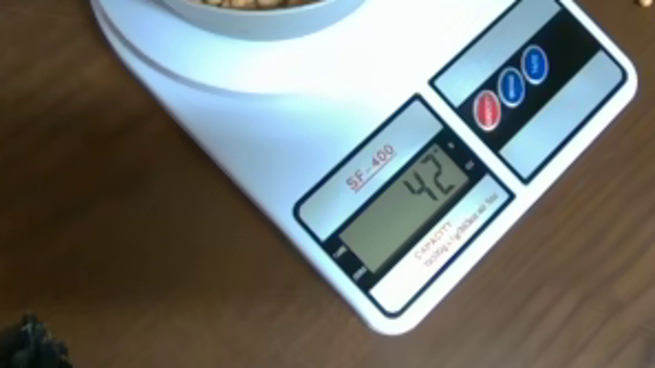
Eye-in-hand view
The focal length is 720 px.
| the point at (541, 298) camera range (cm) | 27.9 |
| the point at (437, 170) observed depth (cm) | 27.3 |
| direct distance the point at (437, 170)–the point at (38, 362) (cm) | 19.6 |
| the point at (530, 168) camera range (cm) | 27.7 |
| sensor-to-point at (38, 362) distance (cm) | 9.6 |
